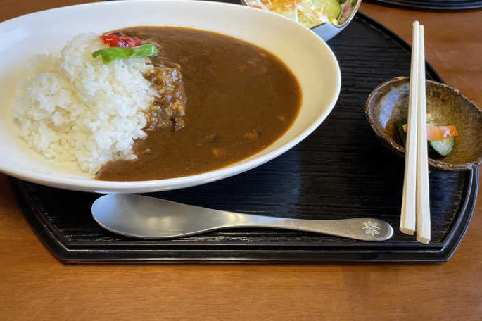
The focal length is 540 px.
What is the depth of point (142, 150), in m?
0.359
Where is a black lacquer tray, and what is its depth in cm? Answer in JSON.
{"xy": [286, 179], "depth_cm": 36.3}
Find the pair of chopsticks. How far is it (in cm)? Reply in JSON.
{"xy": [416, 149], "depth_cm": 34.5}
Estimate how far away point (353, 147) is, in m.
0.389
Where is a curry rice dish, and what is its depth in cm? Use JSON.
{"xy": [161, 104], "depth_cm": 38.3}
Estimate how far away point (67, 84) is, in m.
0.373
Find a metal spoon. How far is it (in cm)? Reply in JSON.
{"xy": [211, 219], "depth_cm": 32.8}
